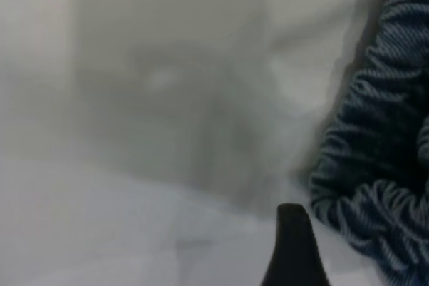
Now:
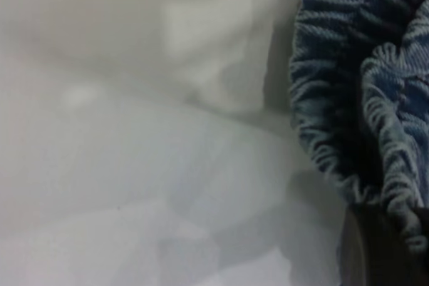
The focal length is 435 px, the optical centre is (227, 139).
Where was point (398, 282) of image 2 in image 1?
on the gripper
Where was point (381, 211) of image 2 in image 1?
on the gripper
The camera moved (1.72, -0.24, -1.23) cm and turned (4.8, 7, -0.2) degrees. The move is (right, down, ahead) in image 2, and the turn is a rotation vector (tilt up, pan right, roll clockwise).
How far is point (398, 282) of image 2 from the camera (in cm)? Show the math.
In image 1: it moves with the camera, so can't triangulate
Depth by eye ≈ 8.6 cm
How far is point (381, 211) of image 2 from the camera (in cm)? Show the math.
In image 1: it moves with the camera, so can't triangulate
Depth by eye ≈ 11.9 cm
